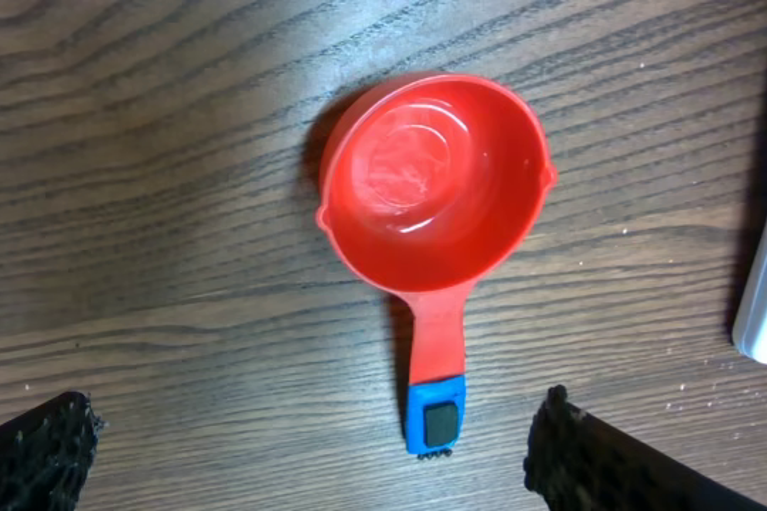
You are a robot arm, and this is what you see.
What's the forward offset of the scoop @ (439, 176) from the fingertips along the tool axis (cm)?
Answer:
7.7
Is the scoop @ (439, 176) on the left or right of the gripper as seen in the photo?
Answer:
right
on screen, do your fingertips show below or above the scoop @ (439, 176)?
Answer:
below
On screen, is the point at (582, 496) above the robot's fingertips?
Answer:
no
